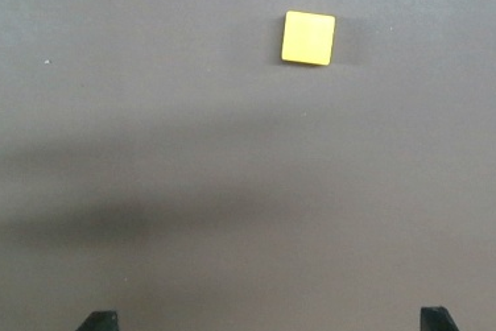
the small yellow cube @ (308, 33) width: 0.051 metres
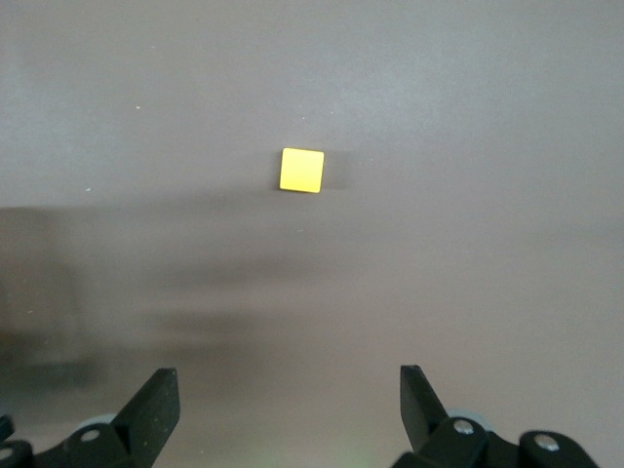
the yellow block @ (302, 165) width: 0.050 metres
